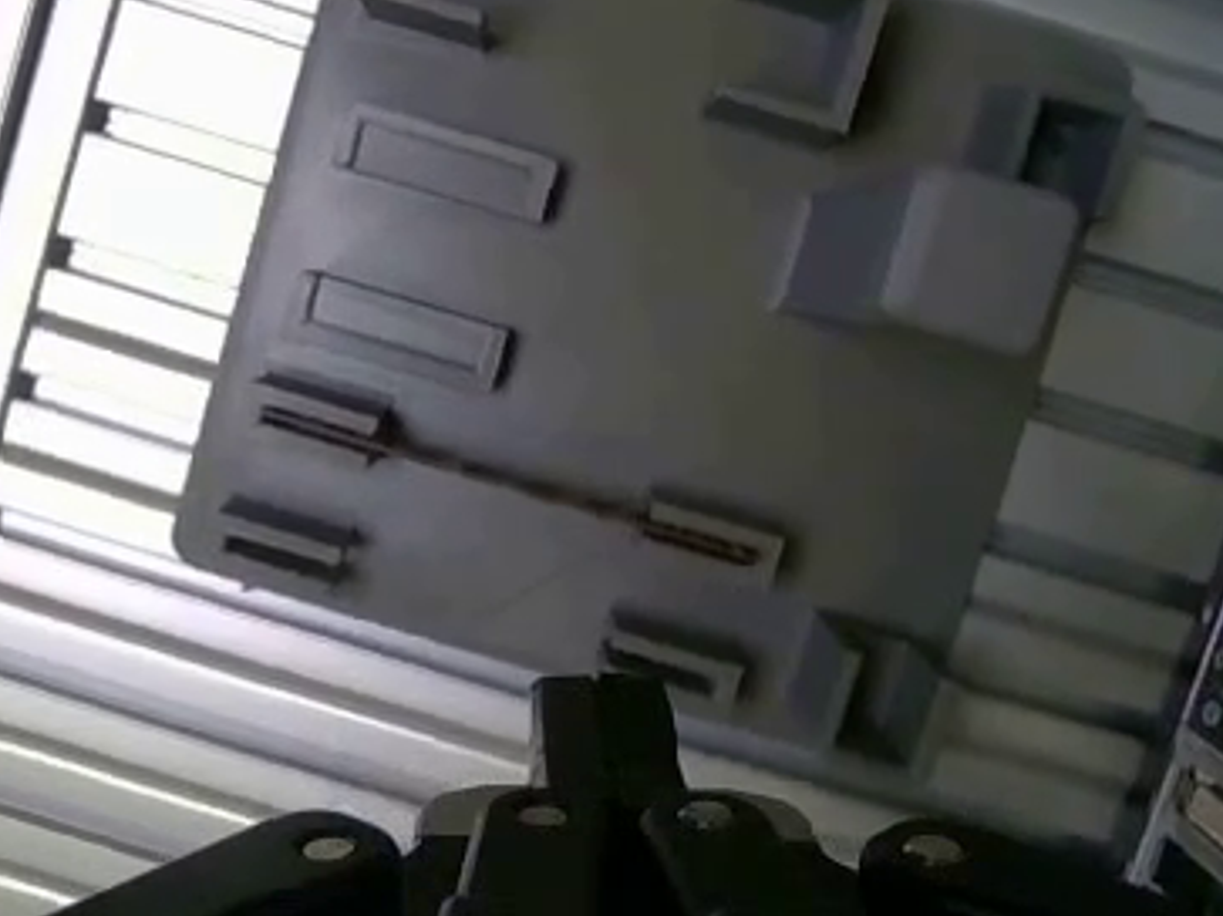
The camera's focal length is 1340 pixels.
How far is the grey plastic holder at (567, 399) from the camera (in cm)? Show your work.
Actual size ≈ 21.6 cm
Edges: (269, 193), (1027, 410)
Size in pixels = √((1027 − 269)² + (410 − 193)²) = 788 px
Distance = focal length × actual size ÷ size in pixels = 1340 × 21.6 ÷ 788 = 36.7 cm
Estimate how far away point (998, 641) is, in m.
0.374
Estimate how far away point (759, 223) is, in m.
0.361
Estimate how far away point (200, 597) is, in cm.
38.1
